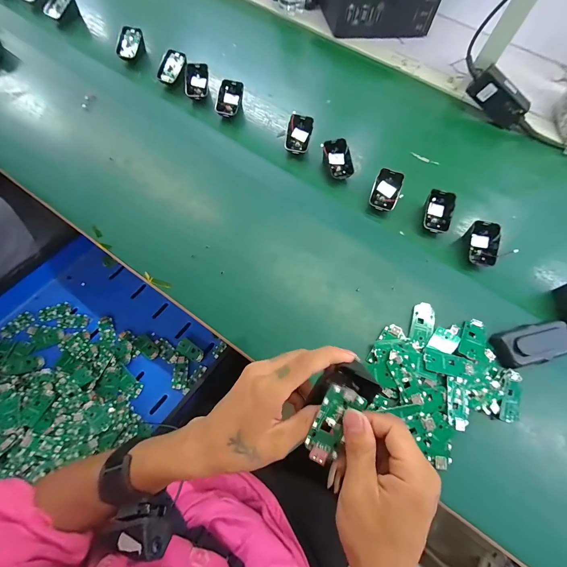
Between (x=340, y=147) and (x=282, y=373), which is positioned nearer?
(x=282, y=373)

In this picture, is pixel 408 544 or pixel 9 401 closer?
pixel 408 544

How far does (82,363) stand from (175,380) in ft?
0.639

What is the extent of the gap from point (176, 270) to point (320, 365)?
30.5 cm

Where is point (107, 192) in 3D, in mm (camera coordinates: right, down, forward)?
(-301, -155, 496)

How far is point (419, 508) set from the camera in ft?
0.625

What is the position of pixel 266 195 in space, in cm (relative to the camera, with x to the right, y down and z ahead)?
(-2.9, -15.2, 50.0)

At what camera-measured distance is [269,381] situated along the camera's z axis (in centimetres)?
22.8

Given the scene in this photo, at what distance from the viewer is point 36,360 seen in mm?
602

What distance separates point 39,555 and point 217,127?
642mm

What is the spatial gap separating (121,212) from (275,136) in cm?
31.7

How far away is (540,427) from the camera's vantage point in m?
0.404

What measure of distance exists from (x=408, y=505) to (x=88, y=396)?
0.606 meters

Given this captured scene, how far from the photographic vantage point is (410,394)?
14.85 inches

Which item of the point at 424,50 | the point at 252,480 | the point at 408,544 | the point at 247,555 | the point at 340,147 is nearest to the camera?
the point at 408,544

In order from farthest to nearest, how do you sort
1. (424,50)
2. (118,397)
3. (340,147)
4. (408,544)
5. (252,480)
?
(424,50)
(118,397)
(340,147)
(252,480)
(408,544)

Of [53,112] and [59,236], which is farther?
[59,236]

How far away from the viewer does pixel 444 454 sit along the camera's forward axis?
36.4cm

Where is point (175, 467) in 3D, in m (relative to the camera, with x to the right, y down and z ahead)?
(-0.089, 0.152, 0.240)

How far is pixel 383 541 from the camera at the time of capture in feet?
0.633

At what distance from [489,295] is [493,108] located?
0.402 metres

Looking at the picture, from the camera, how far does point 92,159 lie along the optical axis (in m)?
0.527

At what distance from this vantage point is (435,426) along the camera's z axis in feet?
1.204
